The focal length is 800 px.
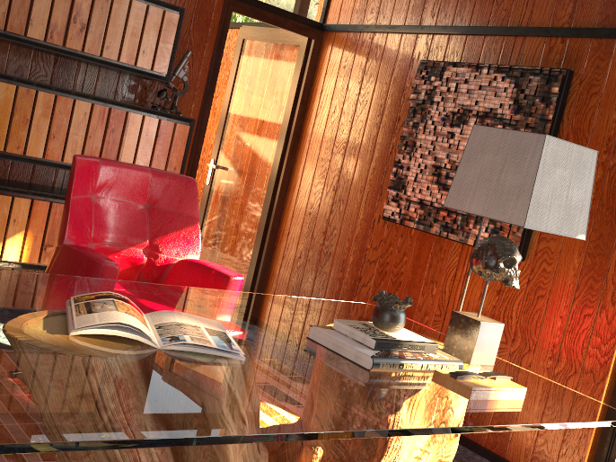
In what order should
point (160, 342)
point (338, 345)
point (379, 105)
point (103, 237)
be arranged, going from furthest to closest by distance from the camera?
point (379, 105) → point (103, 237) → point (338, 345) → point (160, 342)

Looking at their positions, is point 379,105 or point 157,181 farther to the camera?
point 379,105

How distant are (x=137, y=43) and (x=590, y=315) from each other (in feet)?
8.06

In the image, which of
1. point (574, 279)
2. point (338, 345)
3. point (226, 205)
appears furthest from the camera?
point (226, 205)

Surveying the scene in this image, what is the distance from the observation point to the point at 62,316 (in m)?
1.93

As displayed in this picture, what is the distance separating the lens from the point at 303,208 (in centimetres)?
492

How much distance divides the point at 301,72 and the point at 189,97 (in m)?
0.85

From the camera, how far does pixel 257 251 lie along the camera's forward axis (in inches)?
202

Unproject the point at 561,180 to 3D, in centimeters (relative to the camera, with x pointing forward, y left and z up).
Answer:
(239, -75, 15)

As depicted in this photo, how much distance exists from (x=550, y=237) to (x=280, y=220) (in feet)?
6.46

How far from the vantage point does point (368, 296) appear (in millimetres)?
4399

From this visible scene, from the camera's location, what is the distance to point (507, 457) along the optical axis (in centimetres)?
360

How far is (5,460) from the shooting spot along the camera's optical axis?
248 centimetres

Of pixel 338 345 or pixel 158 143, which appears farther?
pixel 158 143

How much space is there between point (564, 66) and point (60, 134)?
236 cm

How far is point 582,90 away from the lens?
3.53 meters

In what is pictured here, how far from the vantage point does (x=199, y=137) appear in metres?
4.60

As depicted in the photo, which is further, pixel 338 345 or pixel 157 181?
pixel 157 181

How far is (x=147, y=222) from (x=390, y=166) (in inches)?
63.0

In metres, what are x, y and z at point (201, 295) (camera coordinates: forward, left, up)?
(2.58, 0.35, -0.21)

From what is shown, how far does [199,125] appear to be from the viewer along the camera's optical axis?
4589 millimetres

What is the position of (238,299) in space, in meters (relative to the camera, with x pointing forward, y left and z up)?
(2.65, 0.23, -0.23)

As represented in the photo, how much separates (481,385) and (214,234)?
3.50 metres
